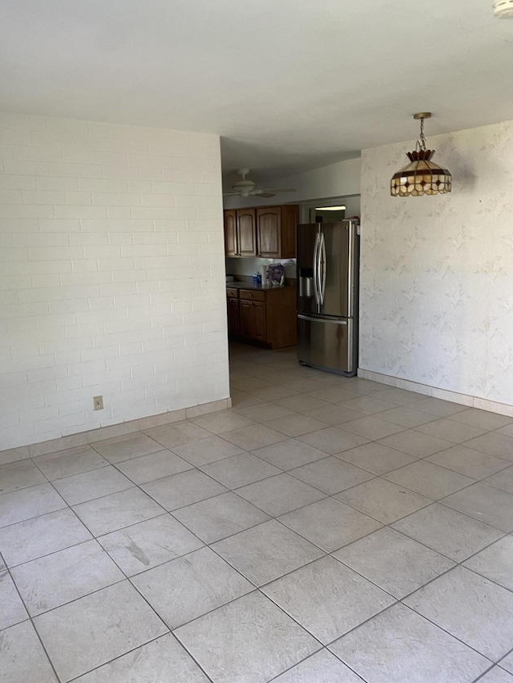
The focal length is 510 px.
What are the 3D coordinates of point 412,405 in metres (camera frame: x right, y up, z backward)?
(1.42, -0.59, -4.65)

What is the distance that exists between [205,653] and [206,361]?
2.82 meters

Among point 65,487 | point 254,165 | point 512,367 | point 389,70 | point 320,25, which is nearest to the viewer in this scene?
point 320,25

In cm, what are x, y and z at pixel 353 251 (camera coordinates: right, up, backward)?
(102, 94, -536)

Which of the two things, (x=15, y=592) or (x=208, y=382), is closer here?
(x=15, y=592)

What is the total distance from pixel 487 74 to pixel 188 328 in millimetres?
2777

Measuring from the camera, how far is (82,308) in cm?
378

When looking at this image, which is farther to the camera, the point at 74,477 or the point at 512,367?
the point at 512,367

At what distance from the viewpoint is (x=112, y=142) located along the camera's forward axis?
377 cm

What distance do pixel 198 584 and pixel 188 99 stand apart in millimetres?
2723

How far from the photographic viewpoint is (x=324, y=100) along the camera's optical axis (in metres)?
3.22

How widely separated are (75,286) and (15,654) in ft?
8.04

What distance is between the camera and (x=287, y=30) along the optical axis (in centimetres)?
216

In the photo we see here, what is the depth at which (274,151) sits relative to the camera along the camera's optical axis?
4983mm

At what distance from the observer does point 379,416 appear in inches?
173

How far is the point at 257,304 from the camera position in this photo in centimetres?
714

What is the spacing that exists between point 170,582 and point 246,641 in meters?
0.49

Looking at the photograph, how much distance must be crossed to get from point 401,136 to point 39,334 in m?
3.44

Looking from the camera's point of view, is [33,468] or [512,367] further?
[512,367]

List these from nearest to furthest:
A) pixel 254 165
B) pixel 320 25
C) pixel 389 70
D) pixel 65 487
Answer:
pixel 320 25, pixel 389 70, pixel 65 487, pixel 254 165

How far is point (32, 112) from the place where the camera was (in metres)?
3.35

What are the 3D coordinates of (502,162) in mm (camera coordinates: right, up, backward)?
(1962, 1427, -4064)

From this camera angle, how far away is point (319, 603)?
6.94 feet
